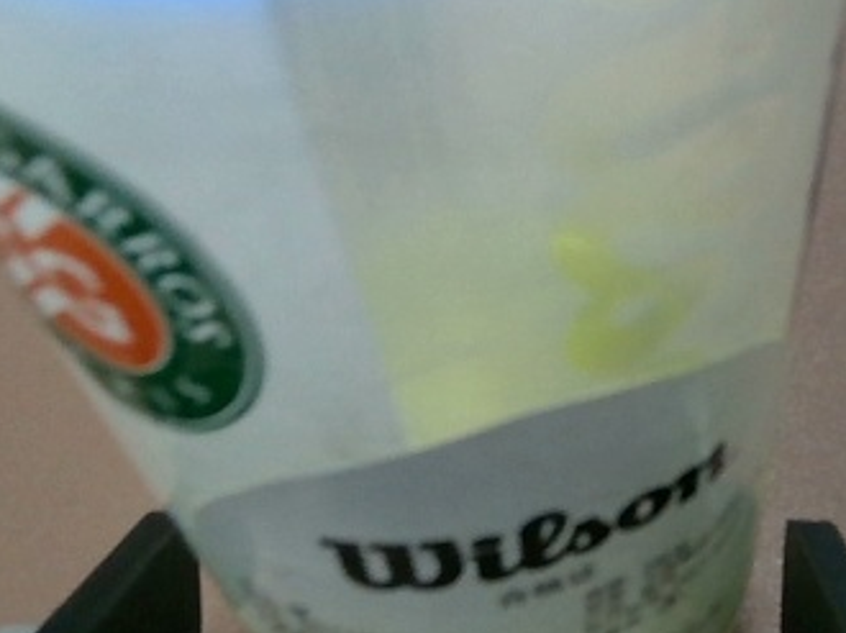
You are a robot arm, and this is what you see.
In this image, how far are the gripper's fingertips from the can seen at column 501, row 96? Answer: Roughly 11.6 cm
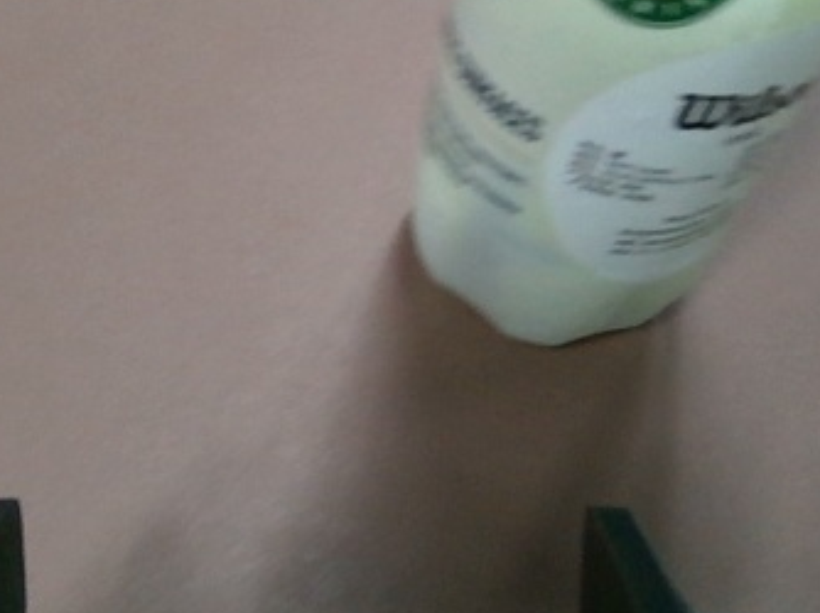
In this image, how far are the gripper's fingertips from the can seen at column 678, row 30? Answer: Roughly 10.8 cm
